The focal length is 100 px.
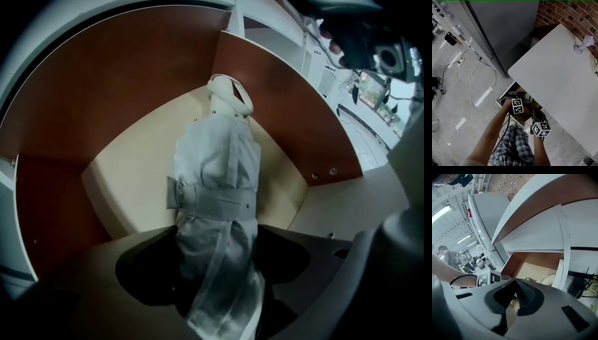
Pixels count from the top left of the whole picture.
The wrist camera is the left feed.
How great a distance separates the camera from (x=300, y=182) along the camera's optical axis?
6.23 inches

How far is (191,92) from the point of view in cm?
16.6

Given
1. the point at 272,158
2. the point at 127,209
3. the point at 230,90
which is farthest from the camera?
the point at 272,158

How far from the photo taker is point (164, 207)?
119mm

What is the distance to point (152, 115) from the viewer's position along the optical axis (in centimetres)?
14.3

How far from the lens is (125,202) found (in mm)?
111

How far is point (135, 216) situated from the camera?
0.358 ft

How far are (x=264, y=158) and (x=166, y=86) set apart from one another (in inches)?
7.43

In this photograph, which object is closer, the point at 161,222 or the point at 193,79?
the point at 161,222

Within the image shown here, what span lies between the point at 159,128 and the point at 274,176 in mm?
190

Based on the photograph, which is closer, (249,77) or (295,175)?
(249,77)

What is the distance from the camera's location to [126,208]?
0.359 feet

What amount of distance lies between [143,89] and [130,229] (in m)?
0.185

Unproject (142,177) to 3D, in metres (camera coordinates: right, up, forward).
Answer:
(-0.090, -0.009, 0.123)

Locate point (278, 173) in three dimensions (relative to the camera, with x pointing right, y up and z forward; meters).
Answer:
(0.109, -0.005, 0.155)

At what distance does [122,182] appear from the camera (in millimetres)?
117

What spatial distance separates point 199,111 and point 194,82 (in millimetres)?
62
